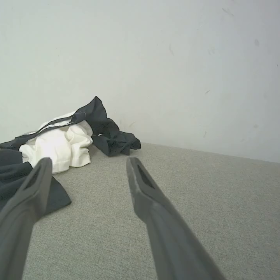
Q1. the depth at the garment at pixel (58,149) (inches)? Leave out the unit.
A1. 13.6

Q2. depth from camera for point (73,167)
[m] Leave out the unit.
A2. 0.360

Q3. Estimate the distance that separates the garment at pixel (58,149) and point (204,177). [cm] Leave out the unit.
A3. 27.9

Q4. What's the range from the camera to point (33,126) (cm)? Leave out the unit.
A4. 70.3

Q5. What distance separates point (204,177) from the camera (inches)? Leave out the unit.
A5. 15.4

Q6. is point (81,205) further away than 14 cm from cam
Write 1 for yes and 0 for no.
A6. 1

